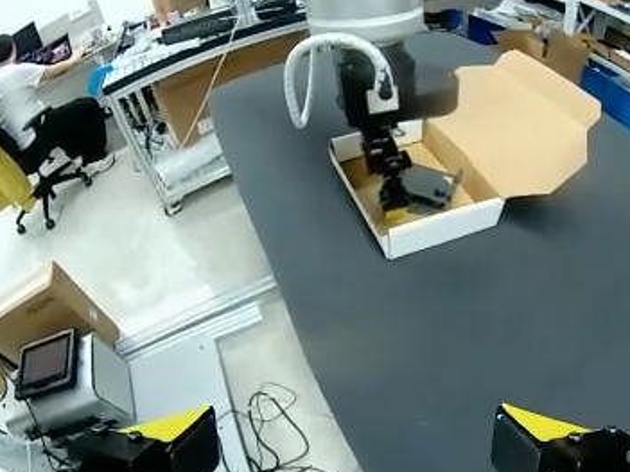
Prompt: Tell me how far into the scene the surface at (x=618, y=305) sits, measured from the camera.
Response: around 306 mm

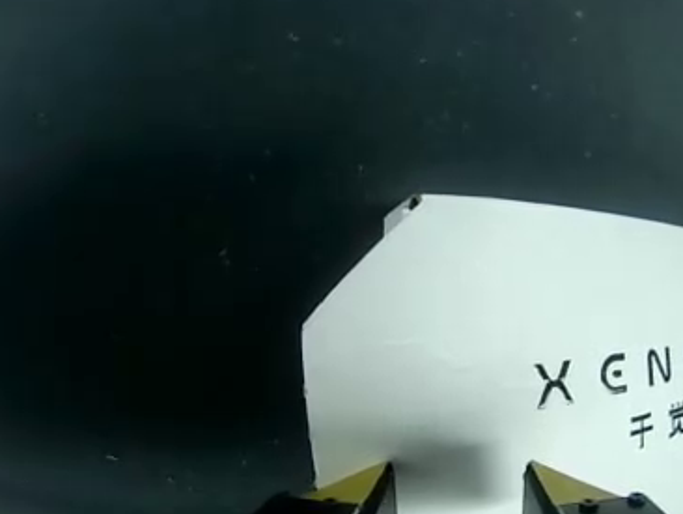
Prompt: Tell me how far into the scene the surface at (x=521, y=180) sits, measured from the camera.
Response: around 166 mm

